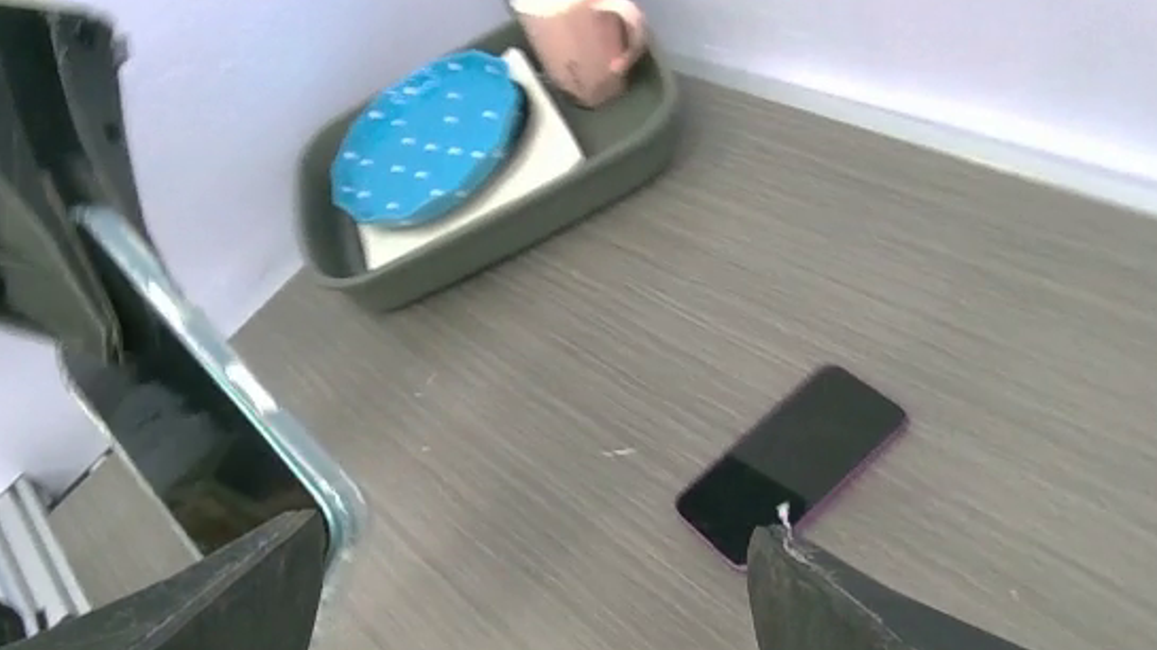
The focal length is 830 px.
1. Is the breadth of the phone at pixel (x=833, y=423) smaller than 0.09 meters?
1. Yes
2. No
1
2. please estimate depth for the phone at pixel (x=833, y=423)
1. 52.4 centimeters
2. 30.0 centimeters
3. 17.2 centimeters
1
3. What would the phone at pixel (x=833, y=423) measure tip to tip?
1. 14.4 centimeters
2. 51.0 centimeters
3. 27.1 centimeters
1
